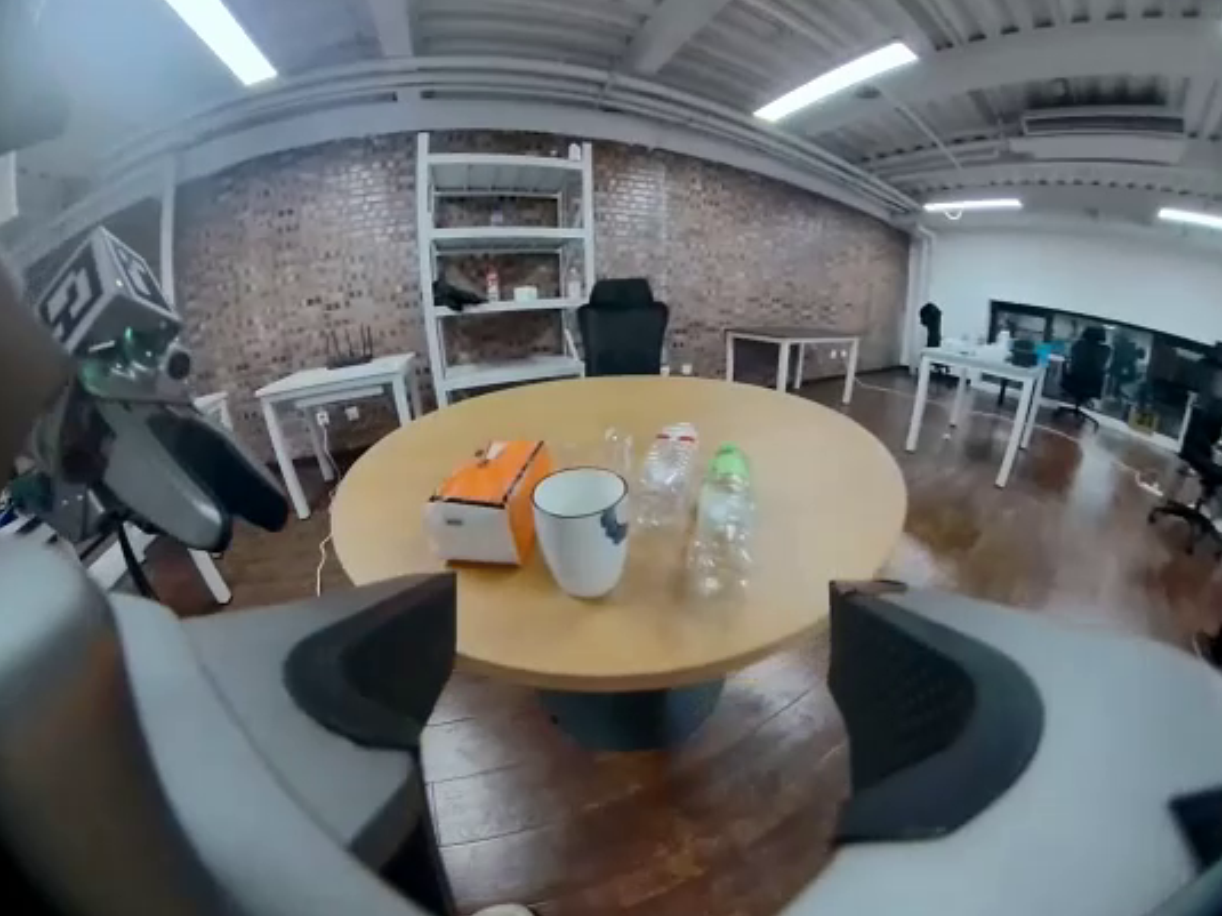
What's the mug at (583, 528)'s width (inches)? 2.8 in
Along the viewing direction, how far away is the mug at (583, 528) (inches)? 9.4 in
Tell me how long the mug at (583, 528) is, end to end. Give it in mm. 112 mm
